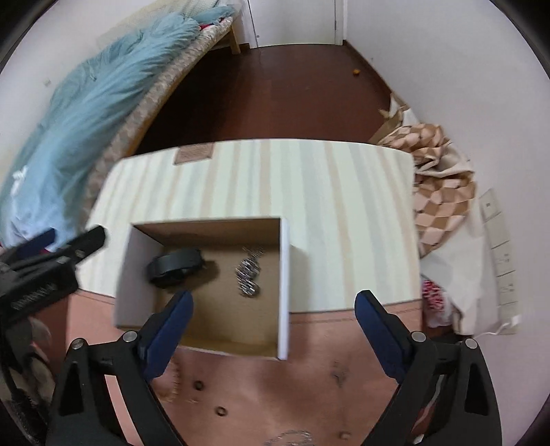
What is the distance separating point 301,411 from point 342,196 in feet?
0.890

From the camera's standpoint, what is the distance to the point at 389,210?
0.819 ft

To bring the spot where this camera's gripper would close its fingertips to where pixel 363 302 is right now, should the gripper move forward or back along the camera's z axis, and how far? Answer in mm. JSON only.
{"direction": "back", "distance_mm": 30}

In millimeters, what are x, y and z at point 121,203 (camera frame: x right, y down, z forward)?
(-279, -55, 314)

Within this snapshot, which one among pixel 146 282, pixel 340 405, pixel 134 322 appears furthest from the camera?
pixel 146 282

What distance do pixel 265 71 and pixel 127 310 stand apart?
5.500 feet

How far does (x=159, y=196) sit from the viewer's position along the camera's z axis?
0.996ft

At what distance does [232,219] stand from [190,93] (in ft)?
5.214

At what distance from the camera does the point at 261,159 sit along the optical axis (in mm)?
304

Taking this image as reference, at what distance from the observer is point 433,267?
1.558ft

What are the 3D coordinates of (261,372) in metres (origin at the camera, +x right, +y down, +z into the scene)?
(-0.013, 0.152, 0.196)

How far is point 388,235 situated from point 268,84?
4.463 feet

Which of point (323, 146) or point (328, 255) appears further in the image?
point (323, 146)

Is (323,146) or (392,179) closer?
(392,179)

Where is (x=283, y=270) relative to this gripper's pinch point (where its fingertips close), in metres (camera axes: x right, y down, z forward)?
(0.007, -0.007, 0.037)

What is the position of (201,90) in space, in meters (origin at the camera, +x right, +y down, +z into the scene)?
(-0.528, -1.049, 1.233)

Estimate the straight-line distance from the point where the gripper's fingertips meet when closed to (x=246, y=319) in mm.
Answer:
112

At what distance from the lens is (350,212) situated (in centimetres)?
25.5

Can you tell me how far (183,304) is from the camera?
98 millimetres

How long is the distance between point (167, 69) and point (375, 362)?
1040 mm

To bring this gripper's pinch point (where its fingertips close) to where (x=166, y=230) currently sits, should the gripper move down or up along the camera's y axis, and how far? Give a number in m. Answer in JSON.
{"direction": "up", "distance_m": 0.040}

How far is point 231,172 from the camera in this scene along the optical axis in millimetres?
301

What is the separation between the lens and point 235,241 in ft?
0.778

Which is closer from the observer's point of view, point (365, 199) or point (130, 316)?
point (130, 316)

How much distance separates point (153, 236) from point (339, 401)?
0.960 ft

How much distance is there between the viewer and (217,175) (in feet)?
0.992

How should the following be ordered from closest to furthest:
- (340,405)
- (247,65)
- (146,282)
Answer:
(340,405) < (146,282) < (247,65)
